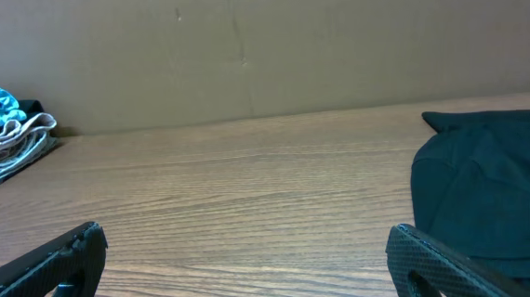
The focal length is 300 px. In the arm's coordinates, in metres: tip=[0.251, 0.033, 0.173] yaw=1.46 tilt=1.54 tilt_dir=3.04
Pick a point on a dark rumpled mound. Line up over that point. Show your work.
Dark rumpled mound: at (481, 205)
Where the gripper would land: below the image
Gap right in the image ≈ 0.215 m
Gap up in the image ≈ 0.176 m
Image right, in the arm's axes = (cos(yaw), sin(yaw)) = (cos(1.46), sin(1.46)) = (0.111, 0.994)
Image up, in the arm's axes = (-sin(yaw), cos(yaw)) = (-0.994, 0.111)
Move = gap right · image right + gap up · image up = 0.215 · (0.111, 0.994) + 0.176 · (-0.994, 0.111) = (-0.151, 0.233) m
Target = tip + move = (0.251, 0.033) + (-0.151, 0.233) = (0.100, 0.266) m
Length of the move = √((-0.151)² + 0.233²) = 0.278 m
Lined up already (within 0.02 m)? 0.278 ≥ 0.02, so no
